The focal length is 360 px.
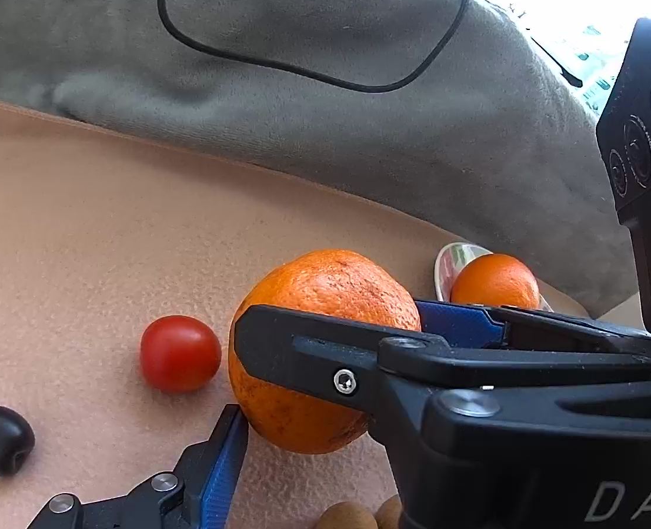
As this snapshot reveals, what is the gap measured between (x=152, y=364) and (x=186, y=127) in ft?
0.484

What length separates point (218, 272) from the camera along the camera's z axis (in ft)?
0.585

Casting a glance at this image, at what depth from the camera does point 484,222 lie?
29.8 centimetres

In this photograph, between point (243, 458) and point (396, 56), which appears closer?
point (243, 458)

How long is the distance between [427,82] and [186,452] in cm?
22.7

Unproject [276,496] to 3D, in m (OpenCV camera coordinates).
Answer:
(-0.019, 0.090, 0.118)

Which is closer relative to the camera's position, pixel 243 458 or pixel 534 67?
pixel 243 458

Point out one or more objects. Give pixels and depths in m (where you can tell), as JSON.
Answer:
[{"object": "large orange", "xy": [334, 284], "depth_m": 0.104}, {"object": "red tomato", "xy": [180, 353], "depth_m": 0.120}, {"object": "dark fruit", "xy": [4, 438]}]

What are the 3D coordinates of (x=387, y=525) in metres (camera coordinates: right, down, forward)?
(0.026, 0.101, 0.113)

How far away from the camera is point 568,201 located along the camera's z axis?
0.916 feet

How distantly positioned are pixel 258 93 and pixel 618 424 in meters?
0.220

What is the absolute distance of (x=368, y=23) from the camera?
17.3cm

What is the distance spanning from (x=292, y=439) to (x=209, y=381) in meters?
0.056

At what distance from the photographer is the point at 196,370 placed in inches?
4.84

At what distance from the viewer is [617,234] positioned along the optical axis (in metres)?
0.314

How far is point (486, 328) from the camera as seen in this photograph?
0.427ft

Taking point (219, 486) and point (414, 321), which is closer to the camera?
point (219, 486)

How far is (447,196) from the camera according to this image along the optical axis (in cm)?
26.7
